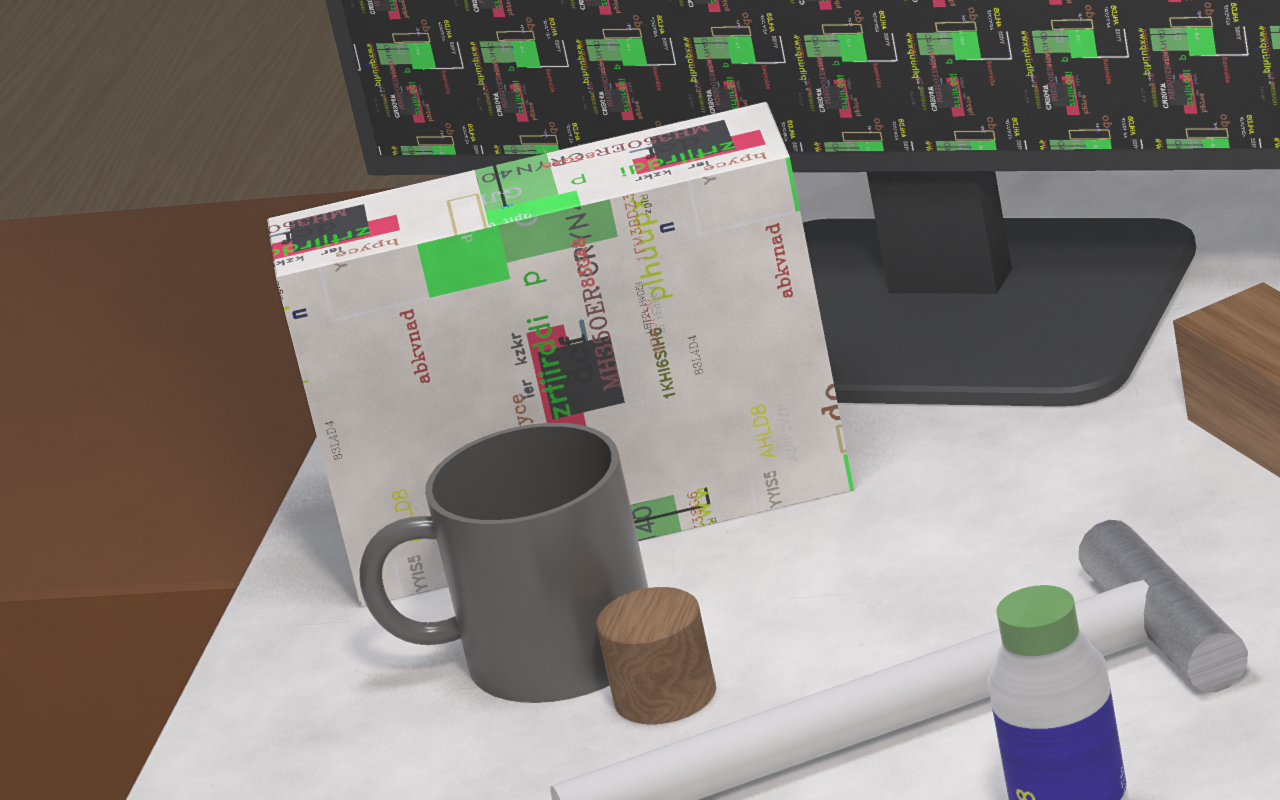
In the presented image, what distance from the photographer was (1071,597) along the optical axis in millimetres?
1695

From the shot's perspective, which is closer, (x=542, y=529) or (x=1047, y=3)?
(x=542, y=529)

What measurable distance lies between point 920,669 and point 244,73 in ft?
10.197

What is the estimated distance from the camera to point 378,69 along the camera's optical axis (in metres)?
2.174

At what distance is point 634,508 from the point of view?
6.536 feet

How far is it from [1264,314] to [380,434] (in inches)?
15.52

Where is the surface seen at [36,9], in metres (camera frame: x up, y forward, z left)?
(0.450, 5.123, 0.695)

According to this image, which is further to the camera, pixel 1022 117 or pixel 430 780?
pixel 1022 117

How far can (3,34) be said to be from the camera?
16.649 feet

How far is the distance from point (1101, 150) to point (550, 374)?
0.948ft

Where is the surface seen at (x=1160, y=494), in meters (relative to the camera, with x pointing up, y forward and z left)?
(-0.041, 1.949, -0.228)

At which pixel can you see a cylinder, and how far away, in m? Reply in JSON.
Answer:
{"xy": [656, 655], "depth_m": 1.845}

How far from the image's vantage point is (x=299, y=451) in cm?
304.6

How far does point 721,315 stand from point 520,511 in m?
0.124

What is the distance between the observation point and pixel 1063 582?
1.900 meters

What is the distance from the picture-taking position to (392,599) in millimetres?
1997

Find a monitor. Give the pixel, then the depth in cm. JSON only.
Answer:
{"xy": [890, 117], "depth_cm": 208.3}

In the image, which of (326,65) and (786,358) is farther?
(326,65)

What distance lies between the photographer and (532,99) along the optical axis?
7.056 feet
